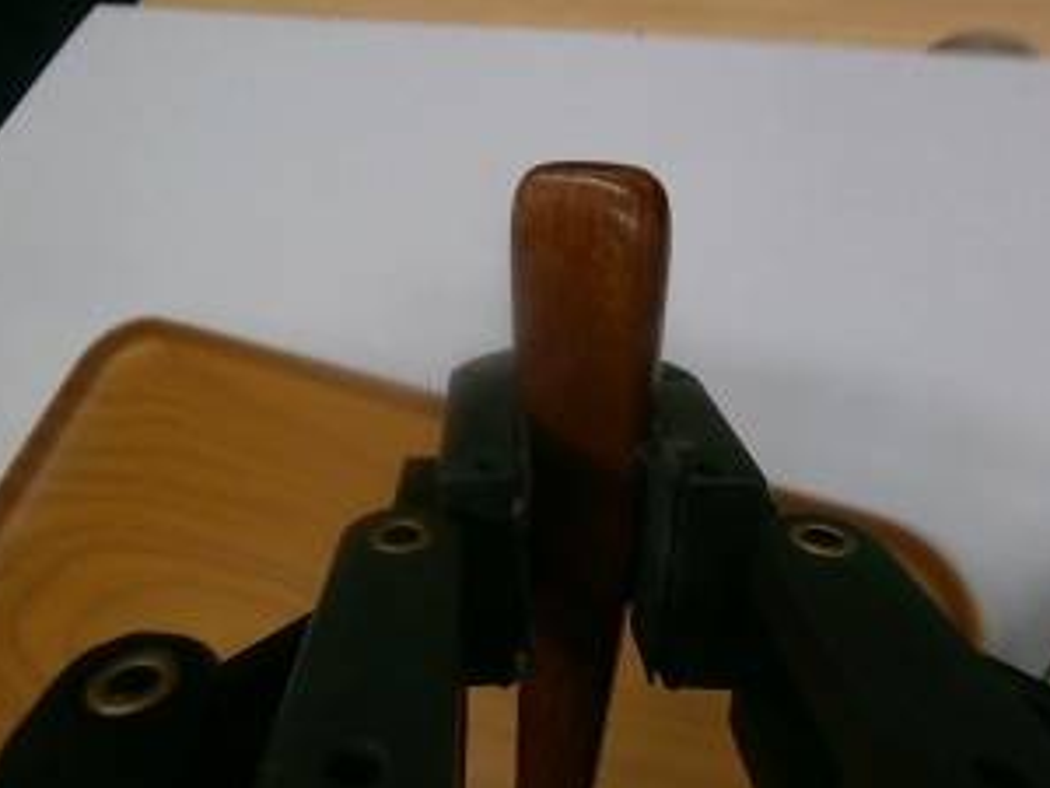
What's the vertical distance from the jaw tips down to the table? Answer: 6.6 inches.
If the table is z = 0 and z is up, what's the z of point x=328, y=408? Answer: 0.0 inches.
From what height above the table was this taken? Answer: 10.6 inches.
